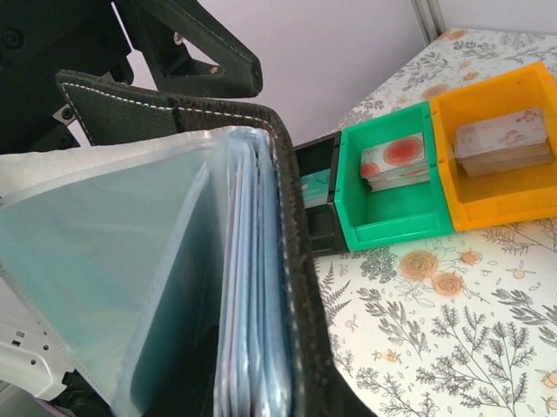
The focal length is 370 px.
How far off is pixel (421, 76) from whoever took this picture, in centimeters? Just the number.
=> 66.8
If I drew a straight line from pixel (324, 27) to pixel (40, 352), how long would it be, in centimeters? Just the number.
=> 65.2
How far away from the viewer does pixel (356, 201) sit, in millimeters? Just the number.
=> 501
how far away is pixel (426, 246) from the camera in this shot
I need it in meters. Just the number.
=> 0.451
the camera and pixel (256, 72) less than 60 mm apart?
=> no
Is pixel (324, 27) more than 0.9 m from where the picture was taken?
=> no
